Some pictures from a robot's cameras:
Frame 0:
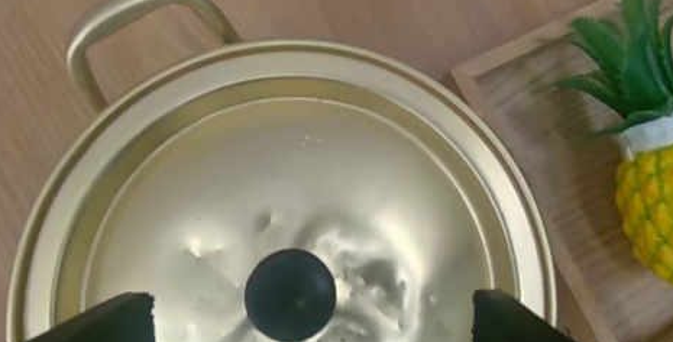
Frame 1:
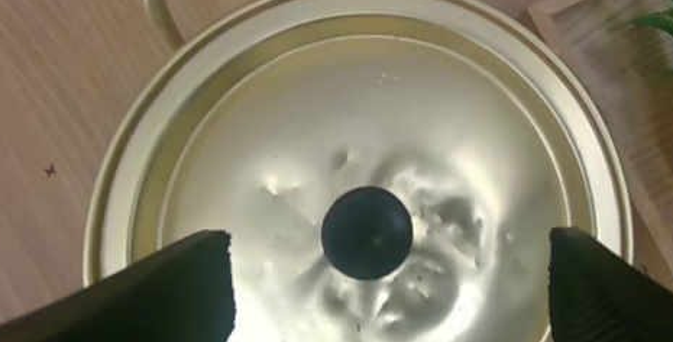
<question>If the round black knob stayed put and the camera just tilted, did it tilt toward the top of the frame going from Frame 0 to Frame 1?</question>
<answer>No.</answer>
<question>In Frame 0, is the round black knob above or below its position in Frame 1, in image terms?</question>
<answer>Below.</answer>
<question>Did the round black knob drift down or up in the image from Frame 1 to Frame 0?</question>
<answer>Down.</answer>
